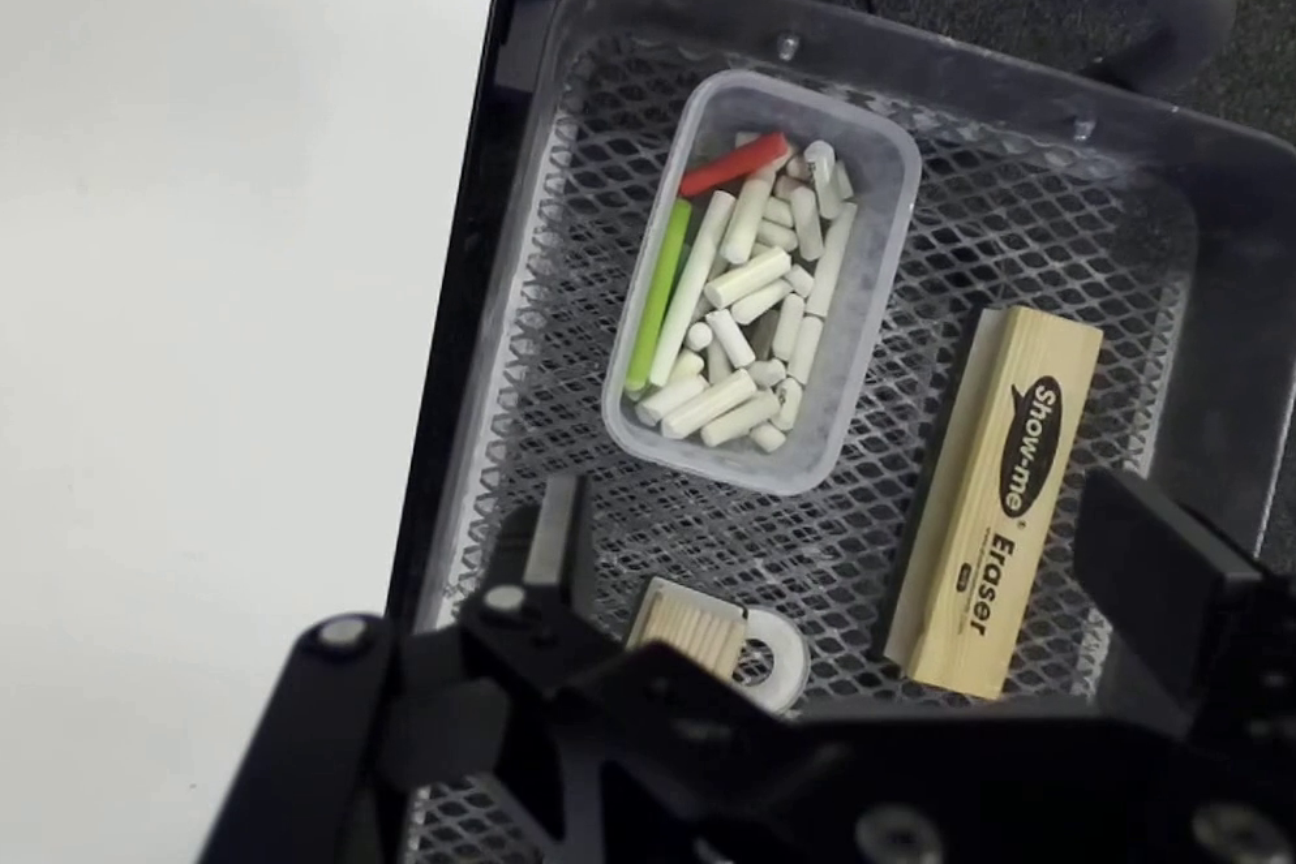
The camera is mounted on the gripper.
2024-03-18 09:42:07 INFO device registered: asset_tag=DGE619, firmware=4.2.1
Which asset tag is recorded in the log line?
DGE619

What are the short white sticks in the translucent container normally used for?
Writing or drawing on chalkboards

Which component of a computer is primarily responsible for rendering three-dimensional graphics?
The graphics processing unit (GPU)

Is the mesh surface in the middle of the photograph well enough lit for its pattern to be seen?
Yes, its pattern is clearly visible

If you measured the wooden eraser located at (1000, 512) with a tape, what would you get along its longest side (cm)? Just the number.
15.1

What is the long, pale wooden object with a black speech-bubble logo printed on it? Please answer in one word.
Eraser

What is the depth value of the wooden eraser located at (1000, 512) (cm)? Just the number.
34.4

